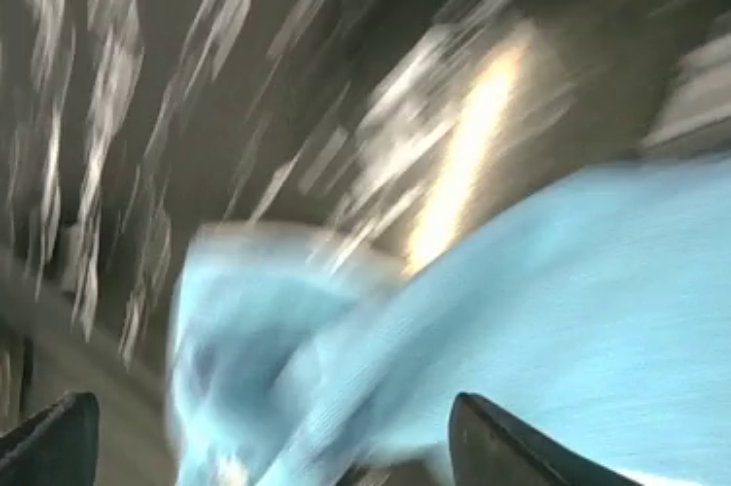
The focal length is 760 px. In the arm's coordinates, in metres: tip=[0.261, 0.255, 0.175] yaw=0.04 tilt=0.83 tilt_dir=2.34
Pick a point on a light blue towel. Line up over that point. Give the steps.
Light blue towel: pixel (687, 321)
Where the gripper would land: (545, 259)
Gap right in the image ≈ 0.049 m
Gap up in the image ≈ -0.015 m
Image right, in the arm's axes = (cos(yaw), sin(yaw)) = (cos(0.04), sin(0.04)) = (0.999, 0.040)
Image up, in the arm's axes = (-sin(yaw), cos(yaw)) = (-0.040, 0.999)
Move = gap right * image right + gap up * image up = 0.049 * (0.999, 0.040) + (-0.015) * (-0.040, 0.999) = (0.050, -0.013) m
Goal = tip + move = (0.261, 0.255) + (0.050, -0.013) = (0.311, 0.242) m
Length of the move = sqrt(0.050^2 + (-0.013)^2) = 0.052 m
Lined up before the move (within 0.02 m)? 0.052 >= 0.02, so no
